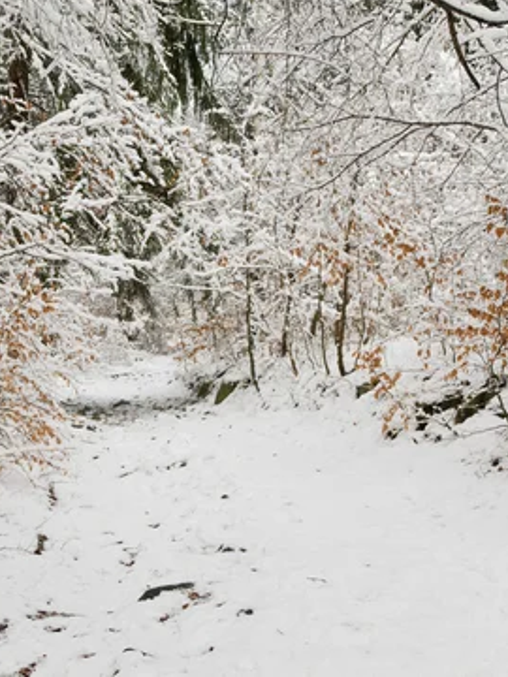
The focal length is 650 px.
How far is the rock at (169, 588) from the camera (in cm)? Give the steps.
Edges: (140, 595), (194, 584)
True size ≈ 36.6 cm
Apparent size = √((194 - 140)² + (595 - 584)²) = 55 px
Distance = focal length · true size / apparent size = 650 · 36.6 / 55 = 432.5 cm
